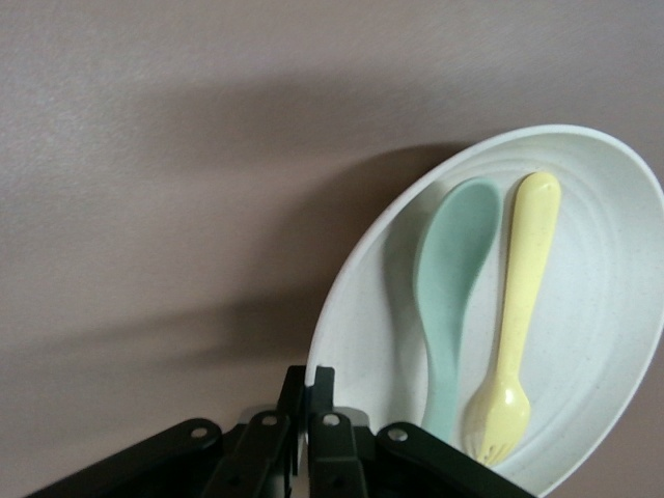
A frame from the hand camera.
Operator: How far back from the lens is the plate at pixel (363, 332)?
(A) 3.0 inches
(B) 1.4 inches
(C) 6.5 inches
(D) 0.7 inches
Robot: C
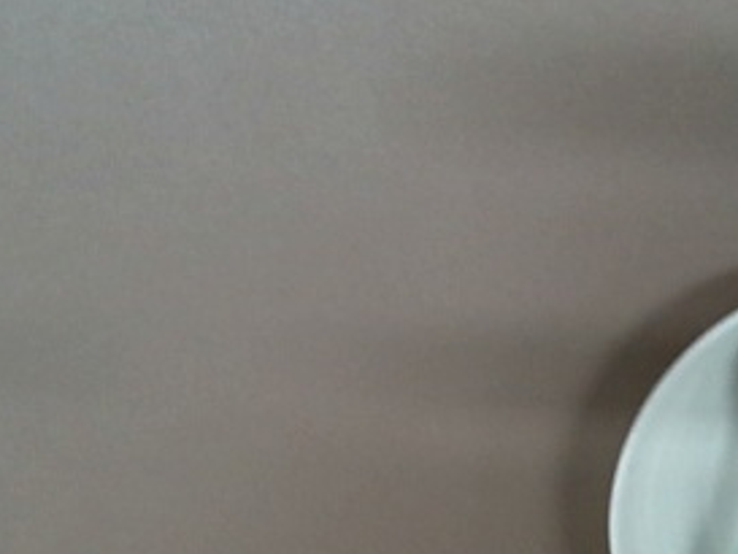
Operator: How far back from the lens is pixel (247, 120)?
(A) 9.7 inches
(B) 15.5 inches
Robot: B
